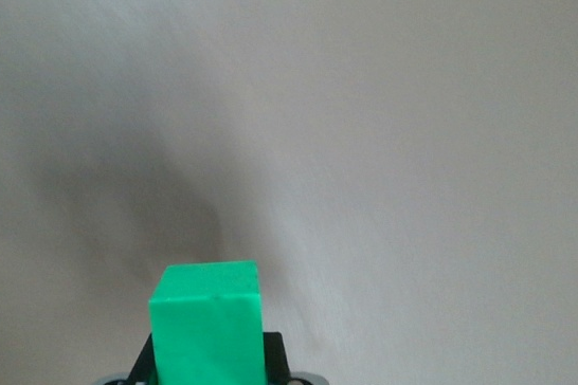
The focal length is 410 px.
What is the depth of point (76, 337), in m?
0.213
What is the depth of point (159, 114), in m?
0.217
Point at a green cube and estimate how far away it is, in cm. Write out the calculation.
Pixel: (203, 304)
Endpoints: (152, 334), (262, 326)
Size in pixels = √((262 - 152)² + (334 - 326)²) = 110 px
Actual size ≈ 3.4 cm
Distance = focal length × actual size / size in pixels = 410 × 3.4 / 110 = 12.7 cm
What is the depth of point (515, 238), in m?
0.222
